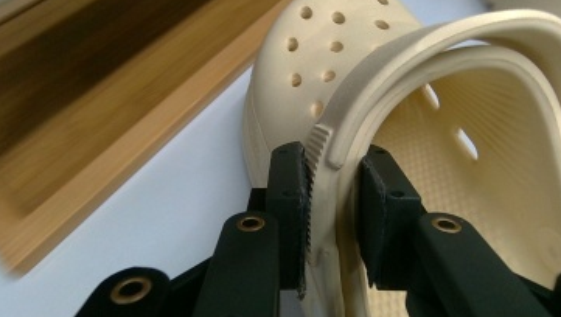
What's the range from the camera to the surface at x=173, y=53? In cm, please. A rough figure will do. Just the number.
25
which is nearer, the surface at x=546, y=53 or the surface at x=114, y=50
surface at x=546, y=53
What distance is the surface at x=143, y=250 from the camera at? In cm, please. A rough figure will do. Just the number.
18
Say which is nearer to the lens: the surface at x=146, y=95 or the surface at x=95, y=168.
surface at x=95, y=168
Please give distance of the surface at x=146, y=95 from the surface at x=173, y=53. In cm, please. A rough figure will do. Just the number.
4
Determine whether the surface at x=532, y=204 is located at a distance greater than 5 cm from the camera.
yes
